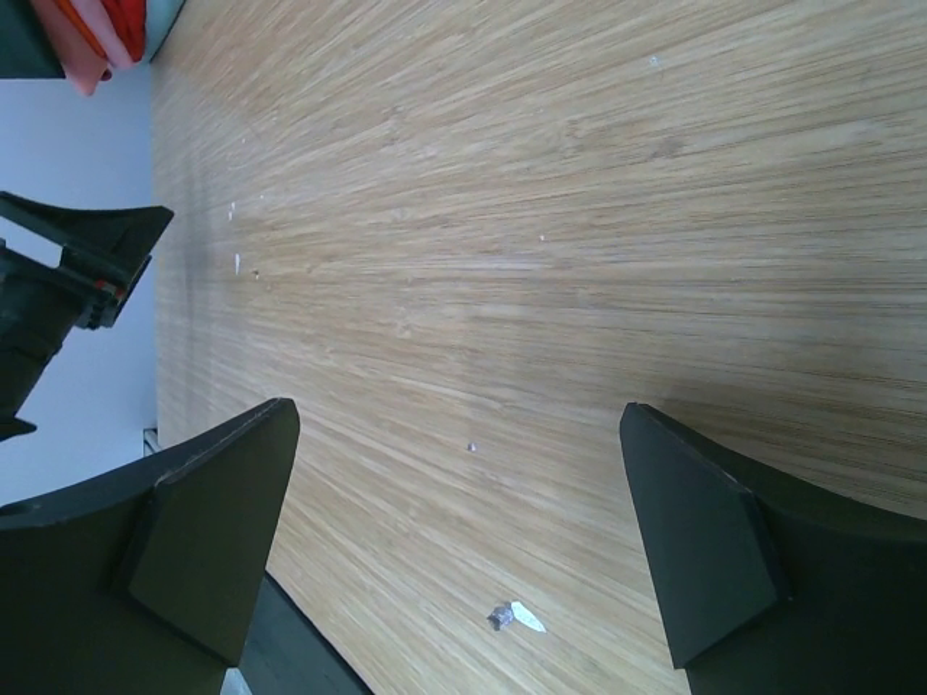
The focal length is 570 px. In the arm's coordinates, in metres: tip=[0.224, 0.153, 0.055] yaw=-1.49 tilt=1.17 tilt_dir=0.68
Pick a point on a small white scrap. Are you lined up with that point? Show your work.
Small white scrap: at (519, 611)
Spot straight below the gripper: (569, 405)
Error right in the picture ~ -0.024 m
Error up in the picture ~ -0.074 m
Picture right, in the arm's axes = (cos(yaw), sin(yaw)) = (cos(-1.49), sin(-1.49)) = (0.081, -0.997)
Picture up, in the arm's axes = (-sin(yaw), cos(yaw)) = (0.997, 0.081)
Move = error right * picture right + error up * picture up = -0.024 * (0.081, -0.997) + (-0.074) * (0.997, 0.081) = (-0.076, 0.018) m
New position = tip + move = (0.224, 0.153) + (-0.076, 0.018) = (0.148, 0.171) m
Distance to move = sqrt((-0.076)**2 + 0.018**2) = 0.078 m
Lined up (within 0.02 m)? 0.078 >= 0.02, so no
